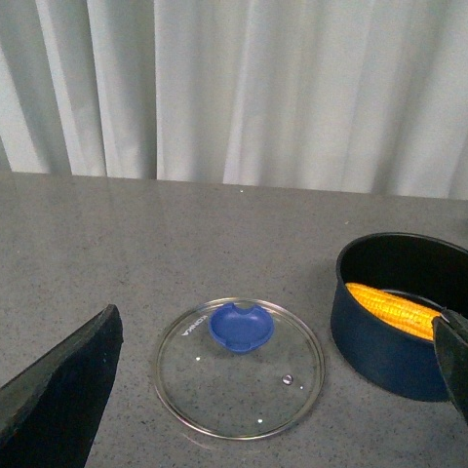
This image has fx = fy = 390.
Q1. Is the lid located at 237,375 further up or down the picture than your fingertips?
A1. The lid located at 237,375 is further down in the picture.

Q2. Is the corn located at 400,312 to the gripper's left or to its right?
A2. Hmm, right.

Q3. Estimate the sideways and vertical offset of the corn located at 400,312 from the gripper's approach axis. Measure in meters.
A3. It's 0.144 meters right and 0.172 meters down in the gripper's frame.

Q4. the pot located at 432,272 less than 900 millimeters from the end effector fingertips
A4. yep

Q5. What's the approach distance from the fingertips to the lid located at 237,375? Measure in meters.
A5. Around 0.181 meters to go.

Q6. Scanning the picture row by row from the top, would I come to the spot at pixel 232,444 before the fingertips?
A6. Nope.

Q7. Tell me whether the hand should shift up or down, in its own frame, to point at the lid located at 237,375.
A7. In the gripper frame, pointing straight at the lid located at 237,375 requires the gripper to move down.

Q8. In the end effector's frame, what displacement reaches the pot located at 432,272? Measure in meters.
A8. In the end effector's own frame, reaching the pot located at 432,272 takes a move of 0.217 meters right, 0.188 meters down and 0.293 meters forward.

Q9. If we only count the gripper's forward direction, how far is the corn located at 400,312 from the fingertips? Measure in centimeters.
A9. About 20.5 centimeters along the axis.

